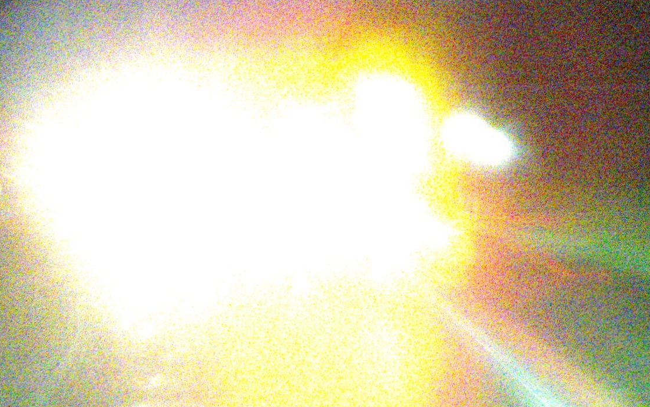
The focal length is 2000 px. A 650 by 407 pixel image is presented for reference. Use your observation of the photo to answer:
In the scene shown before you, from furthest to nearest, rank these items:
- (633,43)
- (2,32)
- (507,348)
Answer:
(633,43), (2,32), (507,348)

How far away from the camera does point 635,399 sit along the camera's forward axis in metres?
12.5

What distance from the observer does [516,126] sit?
181 feet

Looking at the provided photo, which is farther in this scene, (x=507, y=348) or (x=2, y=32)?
(x=2, y=32)

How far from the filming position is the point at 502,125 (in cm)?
5506

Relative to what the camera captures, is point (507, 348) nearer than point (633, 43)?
Yes

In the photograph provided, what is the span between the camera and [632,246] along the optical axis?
31704mm

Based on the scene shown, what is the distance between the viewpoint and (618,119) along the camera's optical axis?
55.1m

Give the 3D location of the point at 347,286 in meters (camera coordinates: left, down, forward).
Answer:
(-0.27, 0.98, 23.82)

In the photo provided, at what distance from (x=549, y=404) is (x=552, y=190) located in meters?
42.2

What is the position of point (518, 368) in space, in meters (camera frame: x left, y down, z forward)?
(-1.52, 1.29, 15.72)

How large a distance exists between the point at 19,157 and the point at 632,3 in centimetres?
1760

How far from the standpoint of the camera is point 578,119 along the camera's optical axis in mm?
54721

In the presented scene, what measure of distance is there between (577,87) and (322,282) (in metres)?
32.0

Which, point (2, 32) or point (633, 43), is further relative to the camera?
point (633, 43)

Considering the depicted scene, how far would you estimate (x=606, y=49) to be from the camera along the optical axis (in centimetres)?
5489

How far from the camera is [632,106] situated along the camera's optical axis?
54881 millimetres

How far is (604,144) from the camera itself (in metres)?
54.7

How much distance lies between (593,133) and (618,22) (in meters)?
3.46

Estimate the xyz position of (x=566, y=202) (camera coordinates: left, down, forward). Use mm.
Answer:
(-6570, -17, 54493)

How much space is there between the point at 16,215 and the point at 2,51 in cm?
358

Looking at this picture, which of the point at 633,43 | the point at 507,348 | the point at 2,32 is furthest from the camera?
the point at 633,43

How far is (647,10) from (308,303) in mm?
30531
